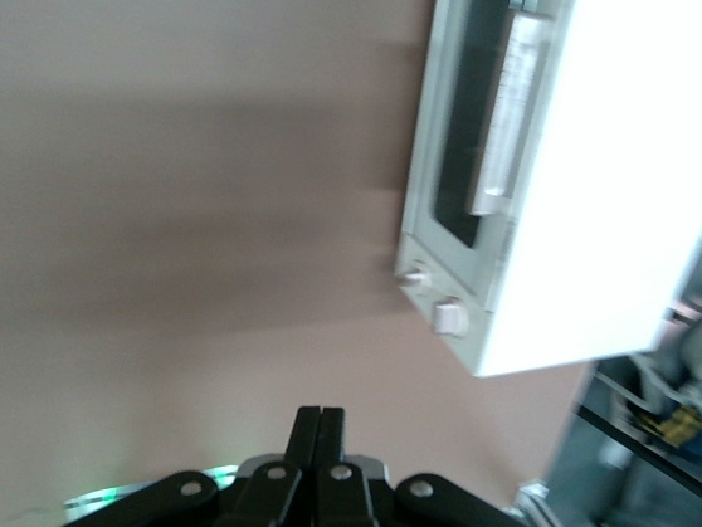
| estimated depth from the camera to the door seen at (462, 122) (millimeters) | 458 |
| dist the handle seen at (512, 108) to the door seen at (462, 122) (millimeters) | 144 |
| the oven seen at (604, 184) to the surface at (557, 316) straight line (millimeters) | 115 |
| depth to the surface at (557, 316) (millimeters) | 402 |
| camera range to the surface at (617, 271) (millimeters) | 401 |
